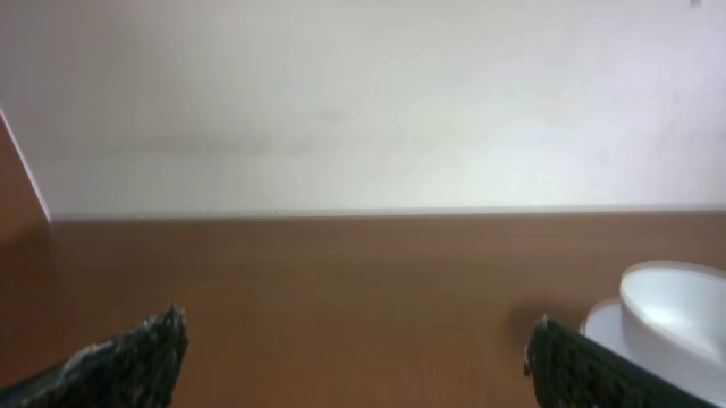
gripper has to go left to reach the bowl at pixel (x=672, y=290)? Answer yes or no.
no

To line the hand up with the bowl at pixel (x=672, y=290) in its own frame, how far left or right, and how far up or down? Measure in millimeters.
right: 276 millimeters / down: 140 millimeters

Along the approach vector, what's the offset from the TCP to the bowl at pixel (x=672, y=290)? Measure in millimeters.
188 millimeters

